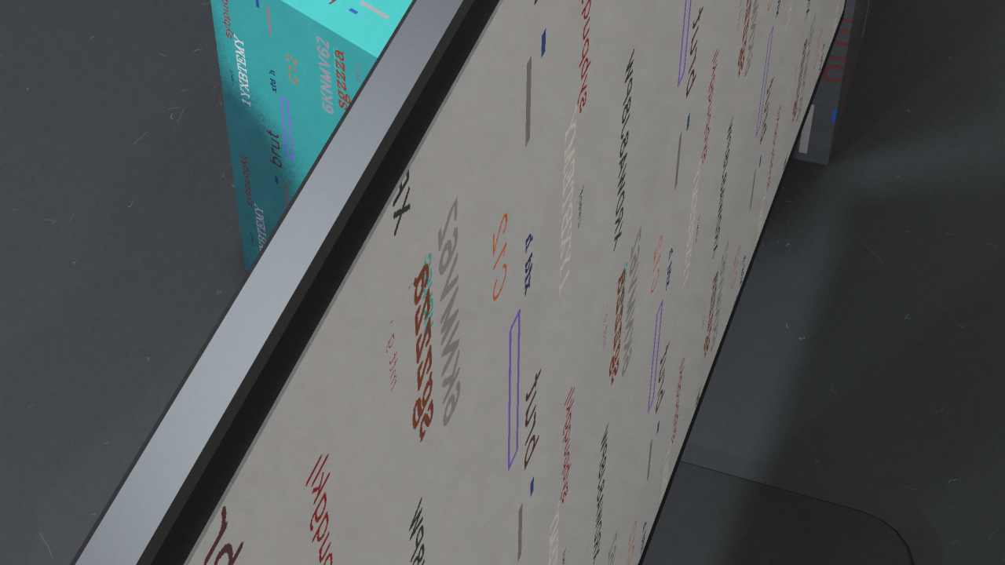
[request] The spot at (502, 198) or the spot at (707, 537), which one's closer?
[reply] the spot at (502, 198)
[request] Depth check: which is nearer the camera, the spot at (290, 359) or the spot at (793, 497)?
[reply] the spot at (290, 359)
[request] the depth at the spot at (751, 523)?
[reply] 742 millimeters
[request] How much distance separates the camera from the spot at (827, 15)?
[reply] 721 millimeters
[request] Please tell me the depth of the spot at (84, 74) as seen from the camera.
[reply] 929 millimeters
